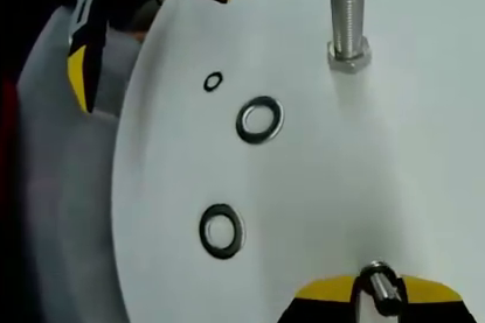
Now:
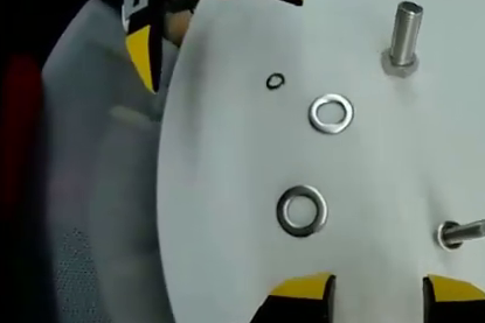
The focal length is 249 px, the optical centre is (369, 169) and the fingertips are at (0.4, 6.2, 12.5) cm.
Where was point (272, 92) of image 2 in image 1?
[208, 94]
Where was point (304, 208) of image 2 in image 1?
[223, 228]
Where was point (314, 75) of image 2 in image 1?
[251, 72]
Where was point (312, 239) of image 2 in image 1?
[232, 260]
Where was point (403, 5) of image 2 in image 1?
out of view
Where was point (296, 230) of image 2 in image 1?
[216, 251]
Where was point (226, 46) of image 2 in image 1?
[178, 43]
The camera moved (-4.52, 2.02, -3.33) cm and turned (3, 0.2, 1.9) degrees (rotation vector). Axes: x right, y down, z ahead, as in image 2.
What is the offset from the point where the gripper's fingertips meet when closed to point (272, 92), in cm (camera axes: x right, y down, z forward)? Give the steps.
Same point in image 1: (208, 94)
Lens distortion: too large to triangulate
Depth by eye ≈ 19.4 cm
Right of the camera ≈ -8.3 cm
Down from the camera ≈ -6.7 cm
Offset = (right, down, depth) − fingertips = (-8.3, -6.7, 19.4) − (0.4, 6.2, 12.5) = (-8.7, -12.9, 6.9) cm
Would the fingertips close on that exact spot? no
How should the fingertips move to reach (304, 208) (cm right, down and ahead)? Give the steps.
Same point in image 1: (223, 228)
Lens distortion: too large to triangulate
Depth by eye ≈ 16.5 cm
Right of the camera ≈ -4.5 cm
Down from the camera ≈ 2.6 cm
Offset = (right, down, depth) − fingertips = (-4.5, 2.6, 16.5) − (0.4, 6.2, 12.5) = (-4.9, -3.6, 4.0) cm
Would the fingertips close on that exact spot? no
